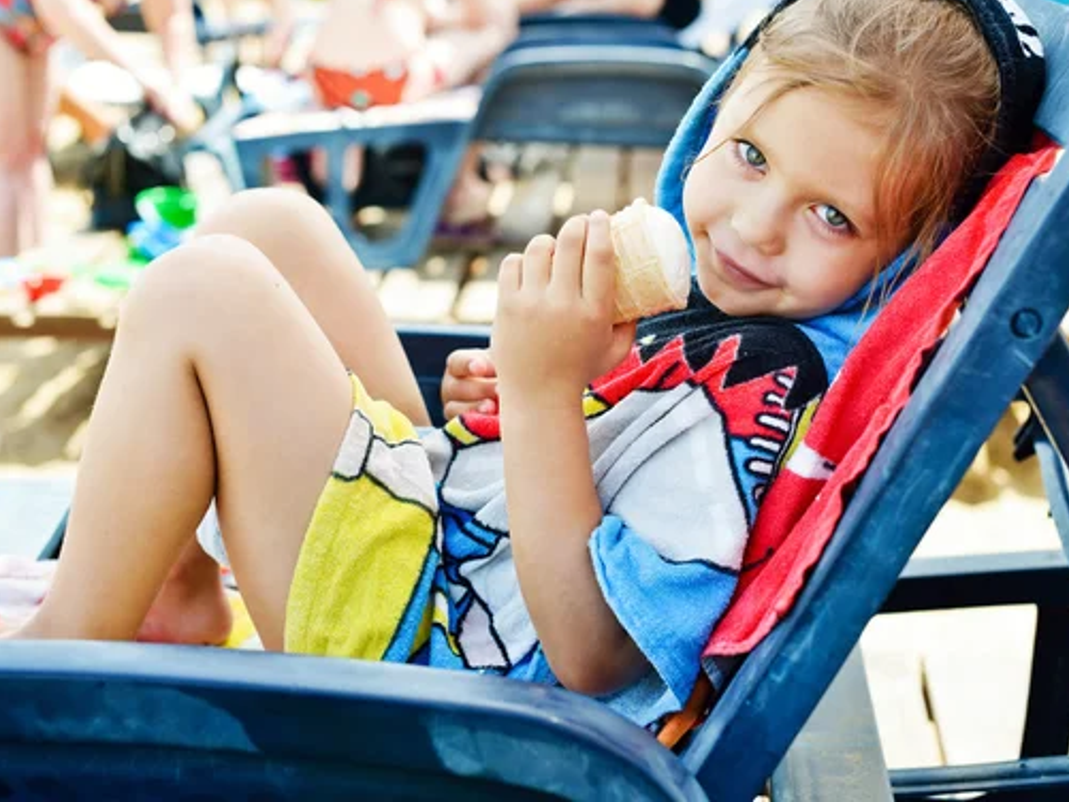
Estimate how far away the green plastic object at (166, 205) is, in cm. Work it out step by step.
Edges: (136, 196), (197, 212)
Physical size: about 19.6 cm
Apparent size = sqrt((197 - 136)^2 + (212 - 196)^2) = 63 px
Focal length: about 1300 px
Depth = focal length * physical size / apparent size = 1300 * 19.6 / 63 = 404.4 cm
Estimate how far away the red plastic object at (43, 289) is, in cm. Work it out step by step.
Edges: (25, 293), (64, 280)
Physical size: about 11.7 cm
Apparent size = sqrt((64 - 25)^2 + (293 - 280)^2) = 41 px
Depth = focal length * physical size / apparent size = 1300 * 11.7 / 41 = 371.0 cm
